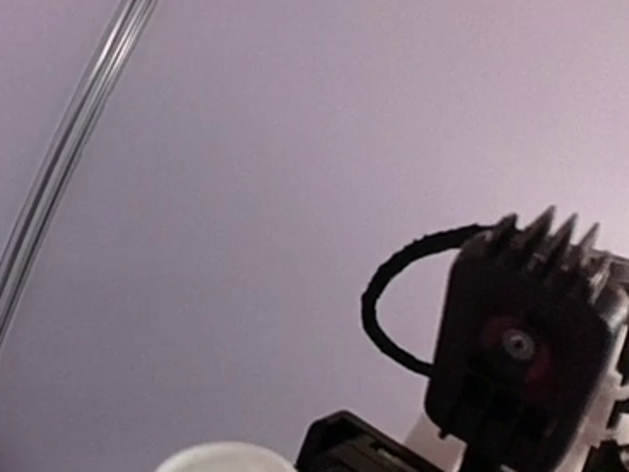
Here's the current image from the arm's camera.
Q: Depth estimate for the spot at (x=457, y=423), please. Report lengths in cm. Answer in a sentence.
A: The distance from the camera to the spot at (x=457, y=423) is 13 cm.
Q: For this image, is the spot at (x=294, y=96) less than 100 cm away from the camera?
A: yep
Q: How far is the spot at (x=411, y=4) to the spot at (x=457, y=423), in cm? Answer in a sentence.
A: The direct distance between the spot at (x=411, y=4) and the spot at (x=457, y=423) works out to 61 cm.
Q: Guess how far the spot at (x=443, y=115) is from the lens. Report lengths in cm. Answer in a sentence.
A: The camera sees the spot at (x=443, y=115) at a depth of 63 cm.
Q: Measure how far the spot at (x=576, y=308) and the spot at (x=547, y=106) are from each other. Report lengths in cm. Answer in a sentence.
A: The vector from the spot at (x=576, y=308) to the spot at (x=547, y=106) has a length of 58 cm.
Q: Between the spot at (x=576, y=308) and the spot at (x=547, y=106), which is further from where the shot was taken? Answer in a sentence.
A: Ranking the spot at (x=547, y=106) and the spot at (x=576, y=308) by depth, the farther comes out as the spot at (x=547, y=106).
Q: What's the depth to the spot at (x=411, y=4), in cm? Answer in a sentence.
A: Seen from the camera, the spot at (x=411, y=4) lies at a depth of 64 cm.
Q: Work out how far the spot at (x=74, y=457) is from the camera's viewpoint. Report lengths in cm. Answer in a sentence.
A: The depth of the spot at (x=74, y=457) is 66 cm.
